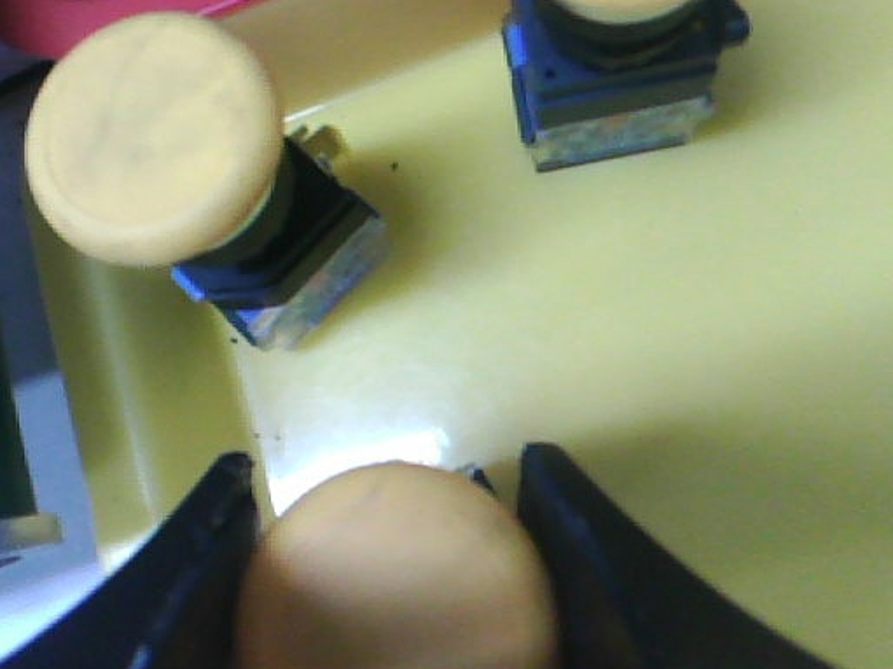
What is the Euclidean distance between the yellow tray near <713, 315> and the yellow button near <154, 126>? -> 118 mm
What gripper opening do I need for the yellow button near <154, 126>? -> 37 mm
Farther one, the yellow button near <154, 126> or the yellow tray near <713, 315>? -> the yellow tray
